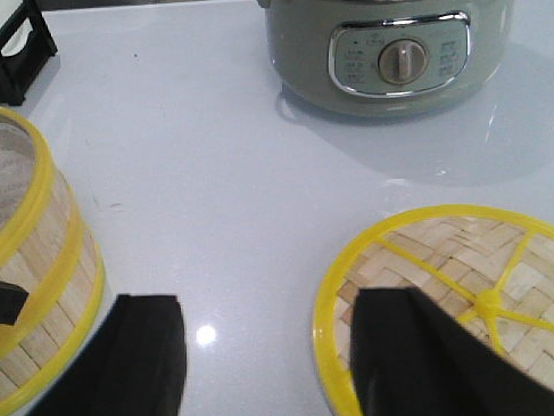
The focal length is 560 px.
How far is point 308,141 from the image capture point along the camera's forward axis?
1.828 feet

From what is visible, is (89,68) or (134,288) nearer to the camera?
(134,288)

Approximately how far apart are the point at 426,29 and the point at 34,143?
1.056ft

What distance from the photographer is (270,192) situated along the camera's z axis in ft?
1.691

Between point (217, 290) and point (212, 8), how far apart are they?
469 millimetres

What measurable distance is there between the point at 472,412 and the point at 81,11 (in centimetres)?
84.9

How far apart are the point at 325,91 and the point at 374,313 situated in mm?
456

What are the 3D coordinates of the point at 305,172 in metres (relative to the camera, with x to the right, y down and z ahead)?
(0.027, -0.033, 0.529)

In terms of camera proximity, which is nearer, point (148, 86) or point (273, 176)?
point (273, 176)

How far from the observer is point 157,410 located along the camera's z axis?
3.05 inches

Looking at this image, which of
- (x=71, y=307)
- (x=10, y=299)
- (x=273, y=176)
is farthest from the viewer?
(x=273, y=176)

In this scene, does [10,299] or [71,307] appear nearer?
[10,299]

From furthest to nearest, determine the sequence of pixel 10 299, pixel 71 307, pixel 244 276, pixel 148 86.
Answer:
1. pixel 148 86
2. pixel 244 276
3. pixel 71 307
4. pixel 10 299

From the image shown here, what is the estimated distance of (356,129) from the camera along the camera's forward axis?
563mm

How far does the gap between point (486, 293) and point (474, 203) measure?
0.128m

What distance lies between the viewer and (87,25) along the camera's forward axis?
0.771m

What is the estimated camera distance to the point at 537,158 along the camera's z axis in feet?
1.678

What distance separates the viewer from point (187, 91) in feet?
2.096

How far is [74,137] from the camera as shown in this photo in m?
0.601

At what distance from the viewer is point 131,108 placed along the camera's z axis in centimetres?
62.7

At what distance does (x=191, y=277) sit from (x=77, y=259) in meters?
0.092

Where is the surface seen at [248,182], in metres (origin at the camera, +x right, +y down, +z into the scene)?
(-0.027, -0.024, 0.526)

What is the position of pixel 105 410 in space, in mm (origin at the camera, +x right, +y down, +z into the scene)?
(-22, 26, 72)
